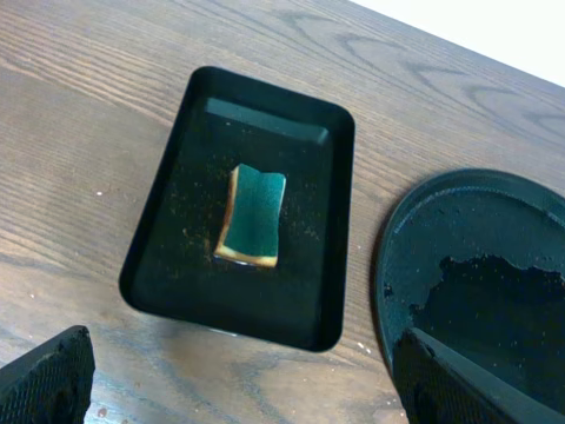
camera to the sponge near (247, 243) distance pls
Around 34.3 centimeters.
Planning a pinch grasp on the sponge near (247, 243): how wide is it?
Around 4.9 centimeters.
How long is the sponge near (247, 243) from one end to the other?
Around 9.1 centimeters.
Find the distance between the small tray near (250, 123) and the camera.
Around 43.5 centimeters.
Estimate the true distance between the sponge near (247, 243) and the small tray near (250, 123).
Around 15.9 centimeters.
